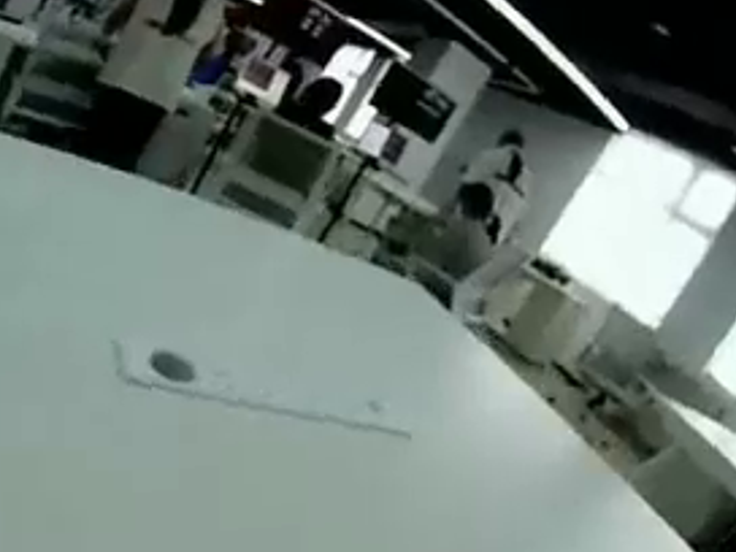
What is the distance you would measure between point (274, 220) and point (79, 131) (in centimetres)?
111.4

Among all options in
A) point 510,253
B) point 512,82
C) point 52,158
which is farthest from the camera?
point 512,82

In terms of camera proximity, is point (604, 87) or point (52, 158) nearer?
point (52, 158)

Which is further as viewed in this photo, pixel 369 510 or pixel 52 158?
pixel 52 158

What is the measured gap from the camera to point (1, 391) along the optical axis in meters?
0.30

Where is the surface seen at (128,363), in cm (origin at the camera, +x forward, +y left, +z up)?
(40.6, 18.2, -6.1)

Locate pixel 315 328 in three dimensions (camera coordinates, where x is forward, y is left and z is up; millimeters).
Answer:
(690, 64, -63)

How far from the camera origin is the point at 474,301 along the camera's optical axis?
10.623 feet

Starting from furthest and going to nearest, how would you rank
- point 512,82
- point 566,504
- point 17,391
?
point 512,82
point 566,504
point 17,391

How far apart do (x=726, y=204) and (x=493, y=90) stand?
3.40 meters

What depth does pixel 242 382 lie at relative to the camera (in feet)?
1.55

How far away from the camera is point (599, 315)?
4892 mm

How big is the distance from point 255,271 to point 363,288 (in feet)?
0.88

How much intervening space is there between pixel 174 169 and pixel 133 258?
2.53 meters

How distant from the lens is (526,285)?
4.91 metres

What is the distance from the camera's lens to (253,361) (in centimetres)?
51.9

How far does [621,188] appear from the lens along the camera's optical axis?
5.49 metres

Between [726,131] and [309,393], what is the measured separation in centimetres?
489.2

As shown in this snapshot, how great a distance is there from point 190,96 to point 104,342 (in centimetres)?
275.7

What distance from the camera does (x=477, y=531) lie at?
44.1 centimetres

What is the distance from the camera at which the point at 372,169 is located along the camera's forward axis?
3897 millimetres

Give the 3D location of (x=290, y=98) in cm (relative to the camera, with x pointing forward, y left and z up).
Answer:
(307.5, 42.2, 99.6)

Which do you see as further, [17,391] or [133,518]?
[17,391]
